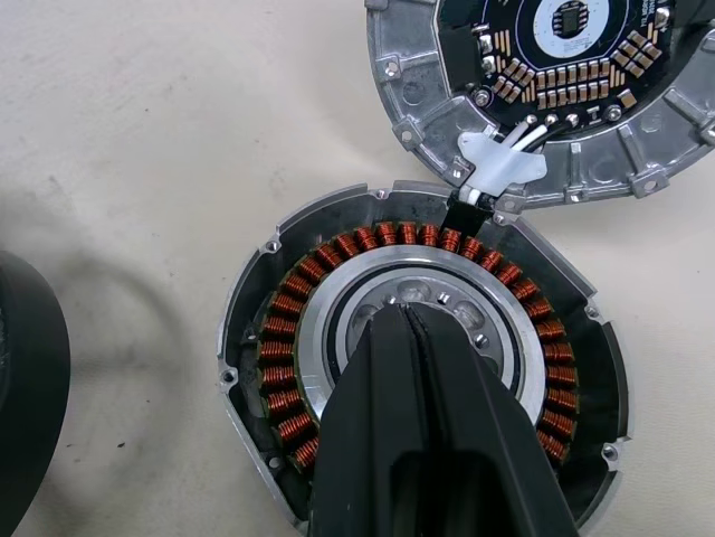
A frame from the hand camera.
What's the camera's distance to the lid located at (535, 67)?
(A) 107 millimeters
(B) 193 millimeters
(C) 349 millimeters
(A)
What's the camera's distance to the spot at pixel (511, 321)?
(A) 112 millimeters
(B) 73 millimeters
(A)
What's the camera's distance to the spot at pixel (639, 96)?
(A) 74 millimeters
(B) 36 millimeters
(C) 105 millimeters
(D) 51 millimeters
(C)
What's the camera's distance to the spot at pixel (230, 122)?
(A) 108 millimeters
(B) 168 millimeters
(B)
What's the camera's distance to the spot at pixel (102, 130)?
(A) 343 millimeters
(B) 160 millimeters
(C) 503 millimeters
(D) 234 millimeters
(B)
